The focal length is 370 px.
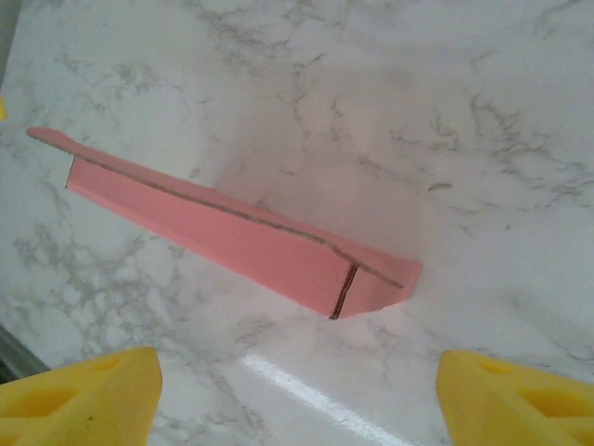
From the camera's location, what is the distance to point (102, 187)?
207 mm

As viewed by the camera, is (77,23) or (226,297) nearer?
(226,297)

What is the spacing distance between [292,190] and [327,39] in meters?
0.128

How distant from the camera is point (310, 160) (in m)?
0.296

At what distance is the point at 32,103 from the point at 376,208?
53.5cm

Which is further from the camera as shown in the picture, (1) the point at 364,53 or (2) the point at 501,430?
(1) the point at 364,53

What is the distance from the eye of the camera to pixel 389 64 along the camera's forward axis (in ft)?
0.893

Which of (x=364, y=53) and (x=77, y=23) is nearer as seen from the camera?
(x=364, y=53)

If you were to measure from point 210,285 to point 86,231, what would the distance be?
0.662 ft

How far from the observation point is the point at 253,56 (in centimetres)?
33.6

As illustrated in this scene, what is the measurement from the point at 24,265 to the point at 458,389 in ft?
1.880

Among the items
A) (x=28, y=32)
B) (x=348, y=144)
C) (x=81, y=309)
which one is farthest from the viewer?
(x=28, y=32)

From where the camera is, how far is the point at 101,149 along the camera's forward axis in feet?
1.419

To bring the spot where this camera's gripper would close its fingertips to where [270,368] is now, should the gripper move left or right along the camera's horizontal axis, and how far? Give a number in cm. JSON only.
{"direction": "left", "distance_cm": 2.2}

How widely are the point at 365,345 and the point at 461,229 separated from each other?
10.3 centimetres

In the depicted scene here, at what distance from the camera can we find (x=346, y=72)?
0.947ft

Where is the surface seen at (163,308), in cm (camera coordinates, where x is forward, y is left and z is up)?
(35.7, 13.0, -8.0)

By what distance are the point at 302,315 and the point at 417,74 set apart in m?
0.198

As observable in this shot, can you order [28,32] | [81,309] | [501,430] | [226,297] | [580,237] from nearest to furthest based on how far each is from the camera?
1. [501,430]
2. [580,237]
3. [226,297]
4. [81,309]
5. [28,32]

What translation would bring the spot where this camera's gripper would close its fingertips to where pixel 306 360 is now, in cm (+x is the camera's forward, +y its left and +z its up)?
(18.6, -0.7, -6.7)

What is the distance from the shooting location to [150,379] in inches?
3.51

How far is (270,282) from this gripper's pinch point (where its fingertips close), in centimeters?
5.7

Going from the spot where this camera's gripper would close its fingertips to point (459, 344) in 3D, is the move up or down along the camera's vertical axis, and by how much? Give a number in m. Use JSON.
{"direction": "down", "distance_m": 0.039}

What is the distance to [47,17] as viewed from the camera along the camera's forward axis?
528mm

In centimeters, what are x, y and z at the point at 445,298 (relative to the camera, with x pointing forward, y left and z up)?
(23.7, -9.7, -4.7)

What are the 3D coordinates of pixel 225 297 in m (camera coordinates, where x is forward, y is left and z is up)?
(0.322, 0.063, -0.063)

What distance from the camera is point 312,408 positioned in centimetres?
27.3
